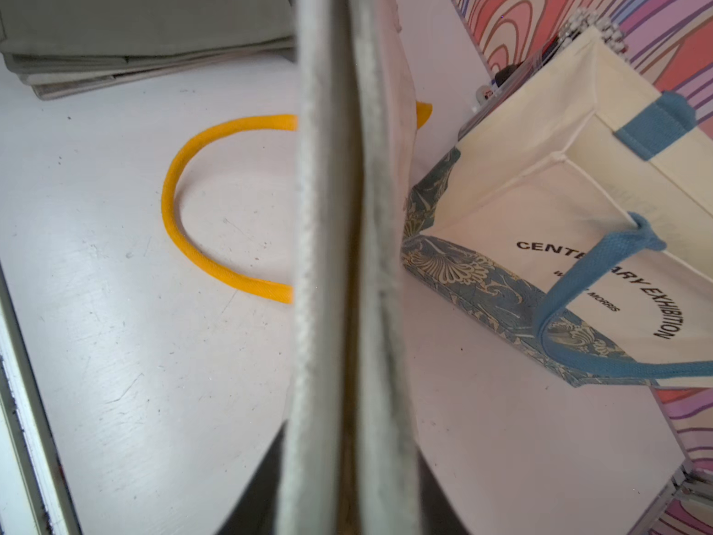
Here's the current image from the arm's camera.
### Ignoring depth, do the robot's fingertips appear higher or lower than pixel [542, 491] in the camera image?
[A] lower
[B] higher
[B] higher

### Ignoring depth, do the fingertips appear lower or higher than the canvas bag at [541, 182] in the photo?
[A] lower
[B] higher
[A] lower

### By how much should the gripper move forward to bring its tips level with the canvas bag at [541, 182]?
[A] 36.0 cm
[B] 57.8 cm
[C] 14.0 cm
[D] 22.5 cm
[C] 14.0 cm

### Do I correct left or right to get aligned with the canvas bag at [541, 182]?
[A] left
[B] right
[B] right

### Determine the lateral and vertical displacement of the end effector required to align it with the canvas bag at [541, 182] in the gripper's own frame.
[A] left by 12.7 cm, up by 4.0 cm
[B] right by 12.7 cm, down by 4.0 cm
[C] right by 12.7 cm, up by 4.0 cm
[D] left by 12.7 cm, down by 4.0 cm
[C] right by 12.7 cm, up by 4.0 cm

